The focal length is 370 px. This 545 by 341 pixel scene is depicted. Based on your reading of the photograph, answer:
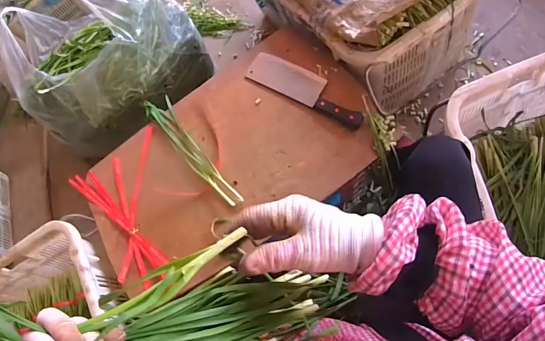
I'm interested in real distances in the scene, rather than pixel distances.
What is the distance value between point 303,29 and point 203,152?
0.39 meters

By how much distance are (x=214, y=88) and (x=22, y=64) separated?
60.4 cm

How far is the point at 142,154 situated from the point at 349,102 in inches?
17.56

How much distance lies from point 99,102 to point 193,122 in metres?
0.33

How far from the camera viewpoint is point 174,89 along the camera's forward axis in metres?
0.96

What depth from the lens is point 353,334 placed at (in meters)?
0.51

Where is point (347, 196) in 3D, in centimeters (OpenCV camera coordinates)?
(16.6, 5.8, 79.5)

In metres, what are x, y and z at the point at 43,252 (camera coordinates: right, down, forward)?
(-0.522, 0.203, 0.722)

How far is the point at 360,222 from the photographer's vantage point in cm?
31.7

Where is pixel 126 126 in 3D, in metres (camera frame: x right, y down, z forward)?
(-0.391, -0.119, 0.929)

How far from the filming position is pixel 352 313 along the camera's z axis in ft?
5.72

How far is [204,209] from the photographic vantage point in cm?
68.7

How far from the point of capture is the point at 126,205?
28.46 inches

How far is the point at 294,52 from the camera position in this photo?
30.02 inches

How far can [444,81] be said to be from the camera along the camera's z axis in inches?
38.68

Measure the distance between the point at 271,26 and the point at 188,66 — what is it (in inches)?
16.03

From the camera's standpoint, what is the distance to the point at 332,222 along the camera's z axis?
31.4 centimetres

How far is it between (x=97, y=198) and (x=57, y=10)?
3.102 feet
